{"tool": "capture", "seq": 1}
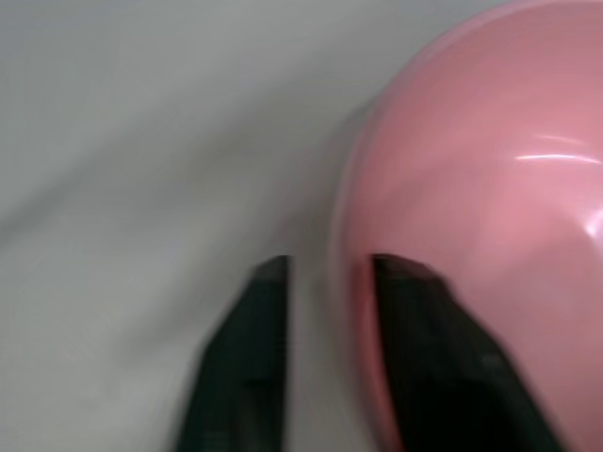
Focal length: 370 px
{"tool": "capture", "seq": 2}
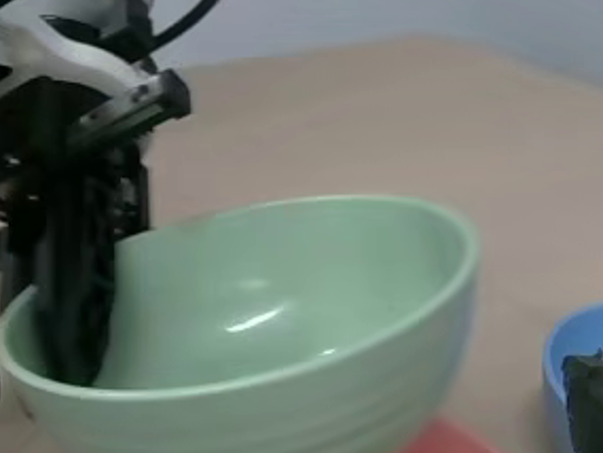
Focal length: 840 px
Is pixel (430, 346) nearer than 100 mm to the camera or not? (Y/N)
N.
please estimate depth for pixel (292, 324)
295 mm.
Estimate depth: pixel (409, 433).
213 mm.
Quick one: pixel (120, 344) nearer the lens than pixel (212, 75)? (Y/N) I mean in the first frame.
Y.
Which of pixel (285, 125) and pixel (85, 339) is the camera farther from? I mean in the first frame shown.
Pixel (285, 125).
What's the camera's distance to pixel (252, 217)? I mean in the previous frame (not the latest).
123 mm.
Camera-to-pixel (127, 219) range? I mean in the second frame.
303 mm.
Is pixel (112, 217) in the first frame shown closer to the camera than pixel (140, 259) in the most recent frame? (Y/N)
Y.
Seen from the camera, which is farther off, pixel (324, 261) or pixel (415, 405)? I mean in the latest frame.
Pixel (324, 261).
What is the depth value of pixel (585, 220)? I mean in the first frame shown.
126 mm.
